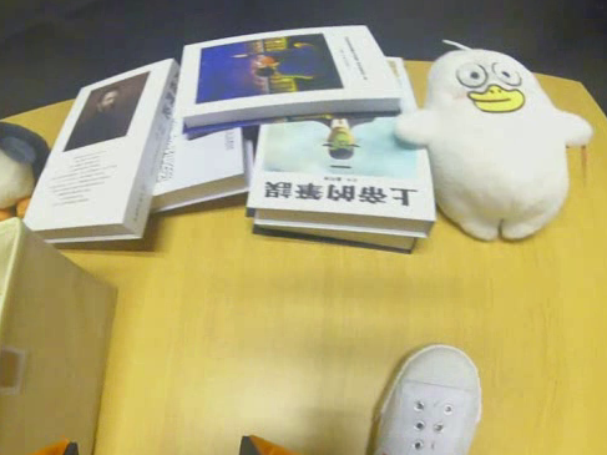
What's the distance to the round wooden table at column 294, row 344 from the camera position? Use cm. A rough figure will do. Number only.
37
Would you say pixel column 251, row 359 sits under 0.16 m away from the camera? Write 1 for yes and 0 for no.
0
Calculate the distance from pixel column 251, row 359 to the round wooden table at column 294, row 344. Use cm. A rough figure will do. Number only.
4
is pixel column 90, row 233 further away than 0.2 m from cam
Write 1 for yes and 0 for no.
1
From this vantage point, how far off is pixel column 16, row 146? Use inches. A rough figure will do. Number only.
17
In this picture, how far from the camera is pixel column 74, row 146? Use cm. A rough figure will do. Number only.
45
